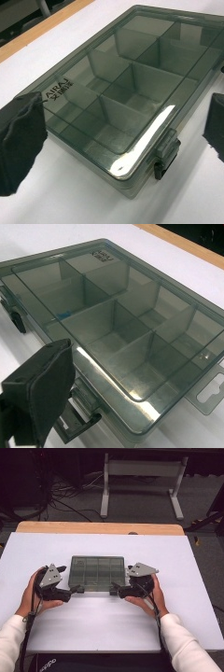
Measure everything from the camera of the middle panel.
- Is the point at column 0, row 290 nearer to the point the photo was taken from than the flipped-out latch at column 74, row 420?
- No
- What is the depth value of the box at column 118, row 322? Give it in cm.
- 19.3cm
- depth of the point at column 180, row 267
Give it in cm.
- 31.1cm
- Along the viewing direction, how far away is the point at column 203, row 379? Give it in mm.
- 133mm
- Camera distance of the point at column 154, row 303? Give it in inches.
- 9.0in
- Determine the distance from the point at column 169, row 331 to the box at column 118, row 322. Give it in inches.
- 2.1in
